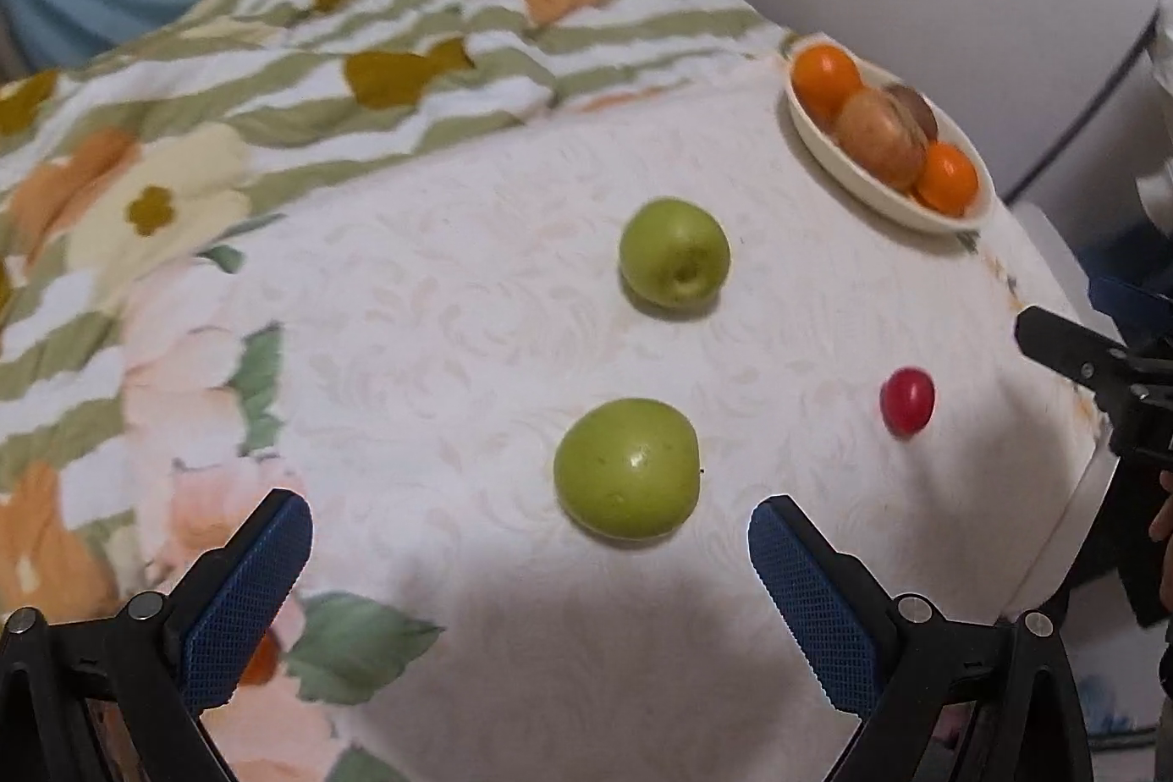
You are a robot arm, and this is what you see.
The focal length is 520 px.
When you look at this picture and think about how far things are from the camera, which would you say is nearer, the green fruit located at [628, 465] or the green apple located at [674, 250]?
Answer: In the comparison between the green fruit located at [628, 465] and the green apple located at [674, 250], the closer to the camera is the green fruit.
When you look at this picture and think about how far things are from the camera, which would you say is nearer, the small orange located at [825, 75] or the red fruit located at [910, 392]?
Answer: In the comparison between the small orange located at [825, 75] and the red fruit located at [910, 392], the closer to the camera is the red fruit.
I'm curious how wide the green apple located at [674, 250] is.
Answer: The breadth of the green apple located at [674, 250] is about 0.052 m.
